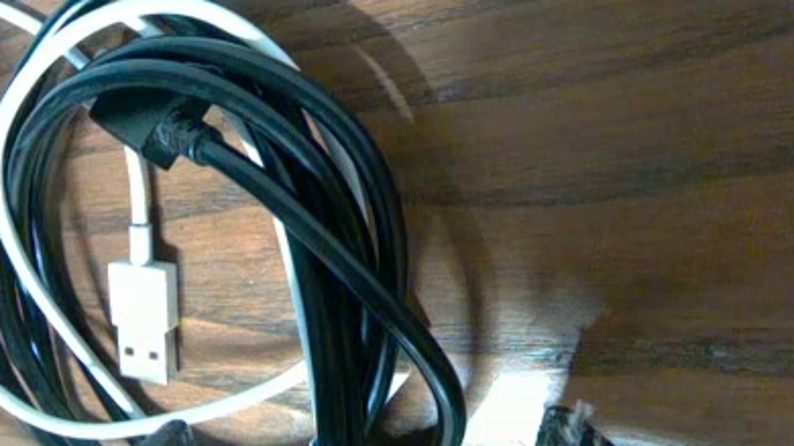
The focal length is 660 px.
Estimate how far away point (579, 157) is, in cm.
9.5
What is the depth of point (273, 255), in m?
0.12
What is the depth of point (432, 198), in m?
0.11
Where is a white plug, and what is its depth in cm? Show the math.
Pixel: (141, 277)
Edge pixels: (139, 224), (147, 381)
Size in pixels = √((147 − 139)² + (381 − 224)²) = 157 px
Actual size ≈ 3.4 cm
Distance = focal length × actual size / size in pixels = 660 × 3.4 / 157 = 14.3 cm
